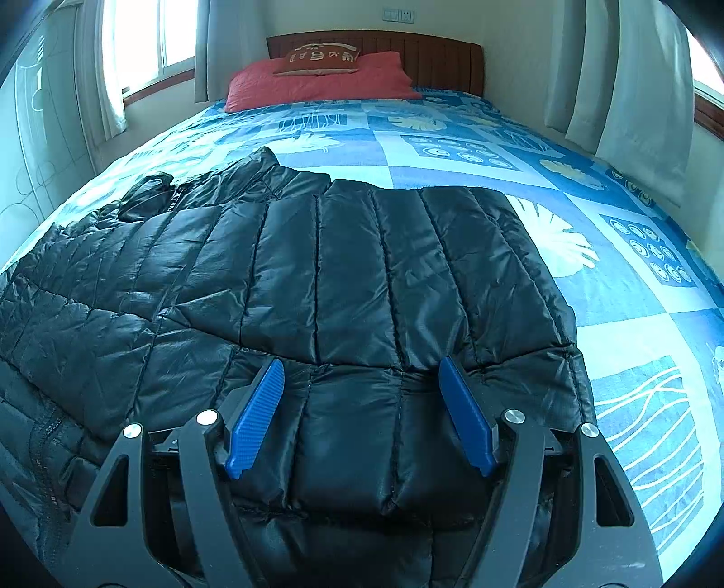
Point x=145, y=205 is how far from the camera? Measure in centimeters. Round it.
around 21 cm
What's the distance from my viewpoint to the black quilted puffer jacket seen at x=316, y=281? Measure in centimeters. Round it. If something is missing from the image, reply "N/A".
around 15 cm
Please estimate how far point x=452, y=414 lies from point x=365, y=457. Measure in centimeters. Round it.
around 4 cm
At which pixel can you see the brown cushion, and how far away, in centimeters? If something is missing from the image, reply "N/A".
x=316, y=59, 83 cm
